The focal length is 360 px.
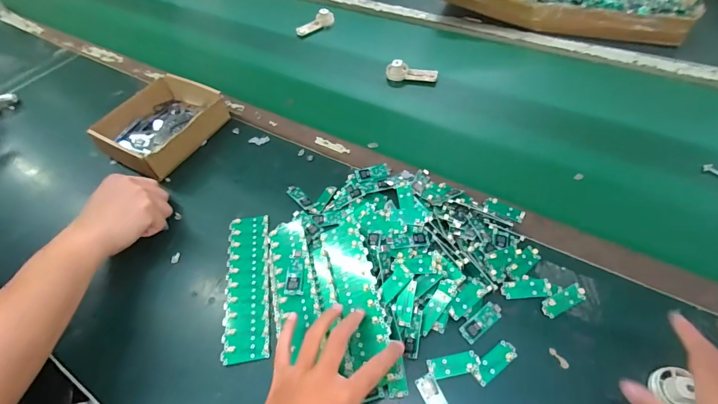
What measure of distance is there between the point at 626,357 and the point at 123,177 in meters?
0.59

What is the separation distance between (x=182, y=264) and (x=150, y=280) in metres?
0.04

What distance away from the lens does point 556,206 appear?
643 millimetres

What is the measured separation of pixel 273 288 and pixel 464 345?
221 mm

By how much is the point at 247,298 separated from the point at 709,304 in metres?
0.49

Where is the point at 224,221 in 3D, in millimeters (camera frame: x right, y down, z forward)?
(-182, 26, 494)

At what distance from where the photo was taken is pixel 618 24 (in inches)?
25.54

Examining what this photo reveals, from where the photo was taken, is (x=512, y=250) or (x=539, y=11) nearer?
(x=512, y=250)

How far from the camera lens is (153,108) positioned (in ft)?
2.06

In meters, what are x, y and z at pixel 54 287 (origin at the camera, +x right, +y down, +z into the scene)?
(-0.292, 0.082, 0.348)

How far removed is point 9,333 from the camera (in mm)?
307

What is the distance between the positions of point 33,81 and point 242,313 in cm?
71.9

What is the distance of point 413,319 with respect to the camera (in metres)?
0.39

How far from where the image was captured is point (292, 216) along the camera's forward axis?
19.20 inches

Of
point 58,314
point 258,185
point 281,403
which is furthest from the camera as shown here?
point 258,185

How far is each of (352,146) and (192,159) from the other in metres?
0.26

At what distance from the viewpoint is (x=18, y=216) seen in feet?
1.80

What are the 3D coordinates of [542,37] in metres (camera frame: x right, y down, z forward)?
(0.356, -0.320, 0.704)

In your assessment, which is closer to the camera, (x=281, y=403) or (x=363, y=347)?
(x=281, y=403)

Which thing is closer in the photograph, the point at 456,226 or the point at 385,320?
the point at 385,320

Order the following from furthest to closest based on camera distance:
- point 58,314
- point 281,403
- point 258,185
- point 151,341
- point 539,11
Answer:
point 539,11 > point 258,185 > point 151,341 > point 58,314 > point 281,403

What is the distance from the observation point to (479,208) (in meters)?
0.46

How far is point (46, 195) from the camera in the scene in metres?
0.60
